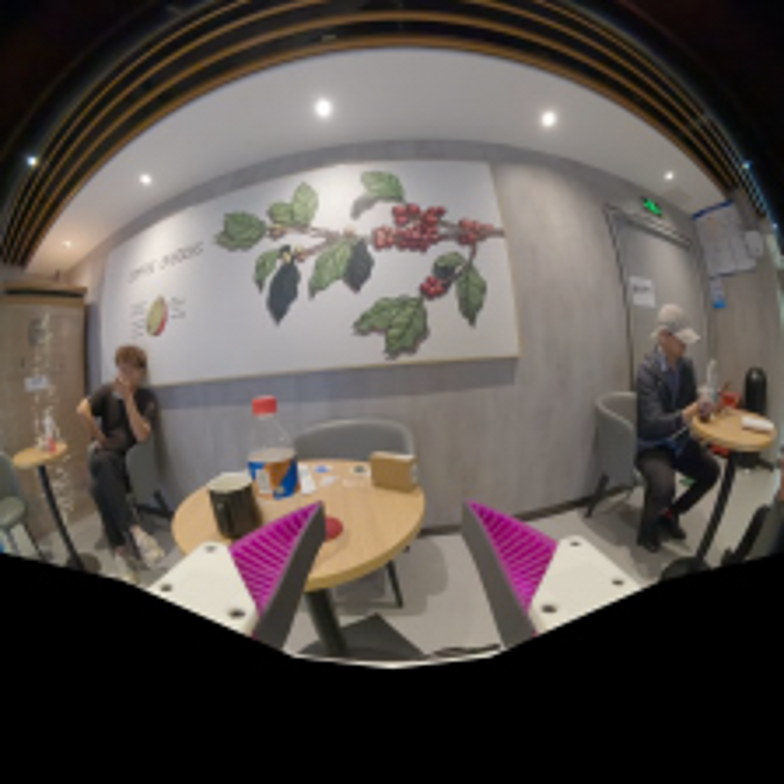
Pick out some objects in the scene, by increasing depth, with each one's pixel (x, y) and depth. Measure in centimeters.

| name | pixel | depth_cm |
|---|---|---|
| plastic bottle with red cap | [274, 460] | 33.6 |
| red round object | [264, 404] | 34.6 |
| black cup | [232, 495] | 42.7 |
| red round object | [334, 526] | 48.9 |
| round wooden table | [379, 526] | 49.4 |
| brown box | [390, 470] | 65.4 |
| gray chair | [334, 439] | 147.1 |
| coffee plant wall picture | [411, 260] | 149.1 |
| gray chair | [617, 411] | 150.7 |

